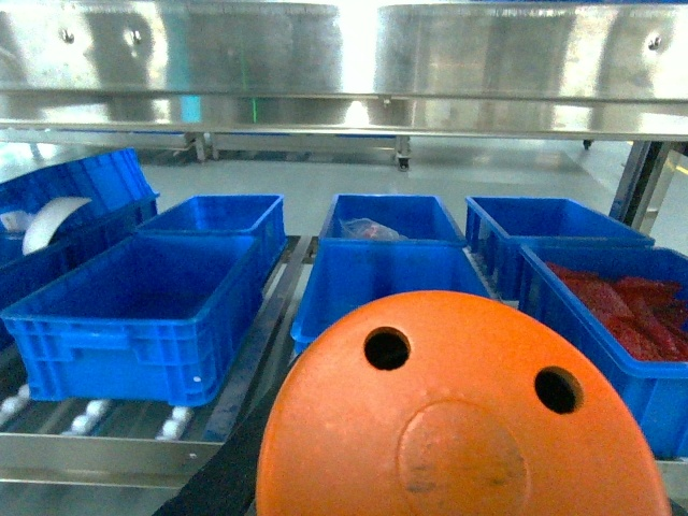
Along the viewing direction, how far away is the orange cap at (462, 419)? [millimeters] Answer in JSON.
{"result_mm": 77}
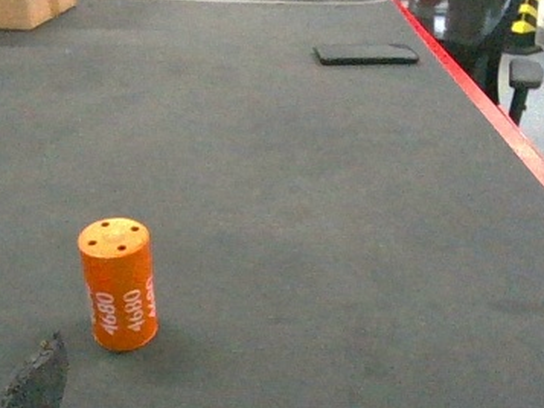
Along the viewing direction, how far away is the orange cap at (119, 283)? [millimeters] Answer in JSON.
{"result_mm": 378}
